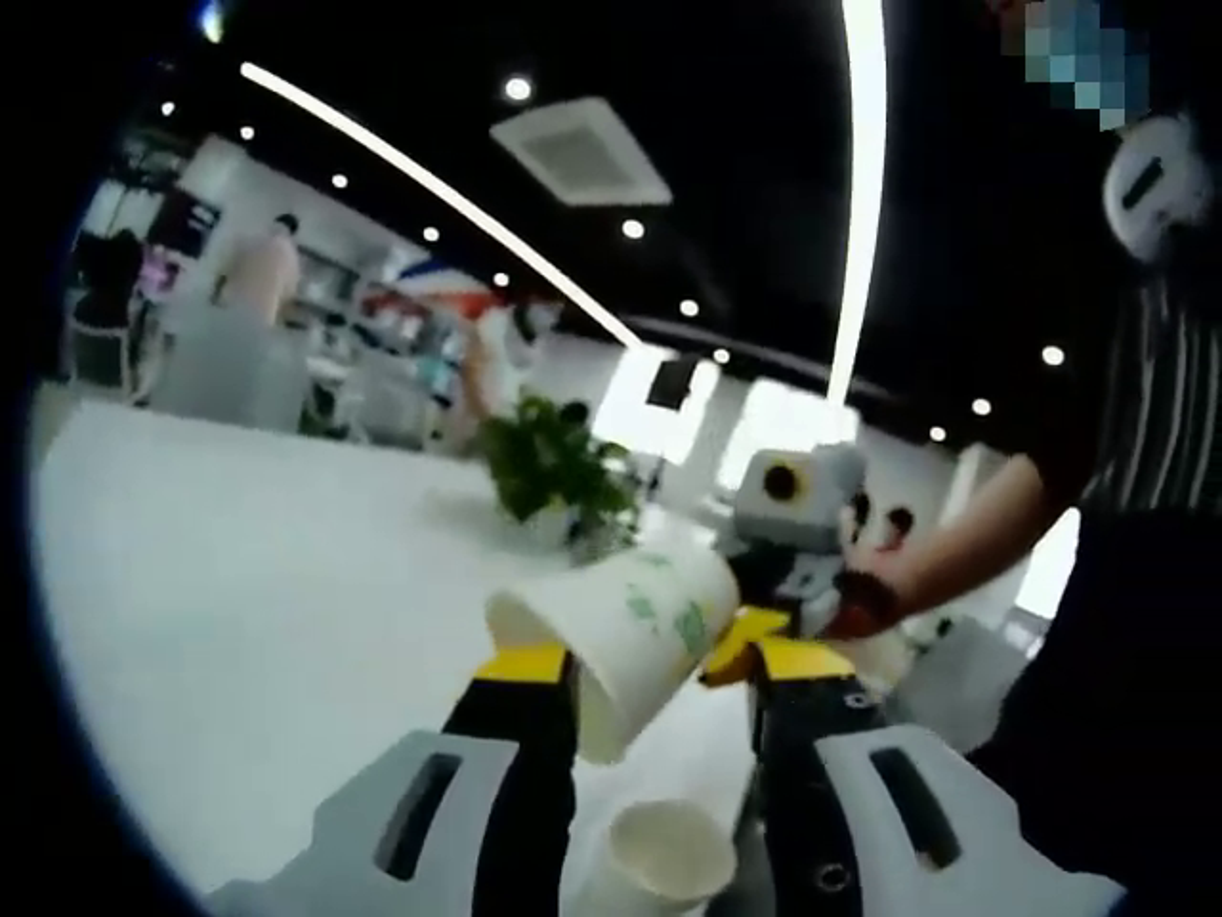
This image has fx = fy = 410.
Q1. Looking at the potted plant, would the paper cup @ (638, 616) have to come closer to the camera or go farther from it to end up there?
(1) closer (2) farther
A1. (2)

Q2. width of the potted plant more than 200 millimeters?
(1) No (2) Yes
A2. (2)

